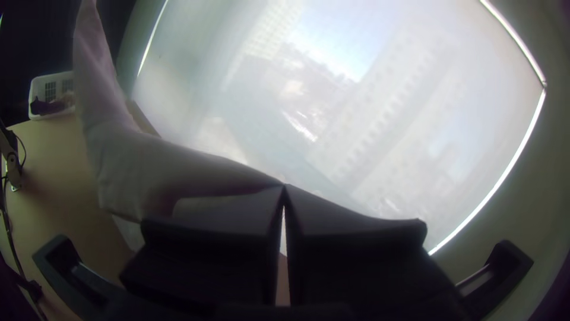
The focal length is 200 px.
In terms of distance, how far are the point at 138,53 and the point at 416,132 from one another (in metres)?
1.645

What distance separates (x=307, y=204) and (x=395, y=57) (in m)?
0.667

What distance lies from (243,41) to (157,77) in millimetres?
629

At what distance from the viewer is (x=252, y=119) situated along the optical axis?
803mm

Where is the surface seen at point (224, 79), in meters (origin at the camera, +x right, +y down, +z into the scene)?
(-0.261, -0.242, 0.819)

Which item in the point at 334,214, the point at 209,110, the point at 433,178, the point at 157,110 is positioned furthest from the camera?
the point at 157,110

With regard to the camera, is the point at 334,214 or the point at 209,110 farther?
the point at 209,110

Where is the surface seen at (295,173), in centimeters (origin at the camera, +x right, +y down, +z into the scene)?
(3.8, 14.2, 77.6)

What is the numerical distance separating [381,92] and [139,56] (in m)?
1.446

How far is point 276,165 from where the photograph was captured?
799 millimetres

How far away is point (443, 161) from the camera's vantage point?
54.9 cm

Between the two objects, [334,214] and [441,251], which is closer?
[334,214]

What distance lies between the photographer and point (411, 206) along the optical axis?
2.041 ft

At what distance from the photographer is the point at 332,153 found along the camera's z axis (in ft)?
2.321

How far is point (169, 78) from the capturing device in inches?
37.45

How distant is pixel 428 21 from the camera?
1.569 ft

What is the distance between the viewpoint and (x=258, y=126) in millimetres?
799

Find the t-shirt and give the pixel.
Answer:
[161,172]
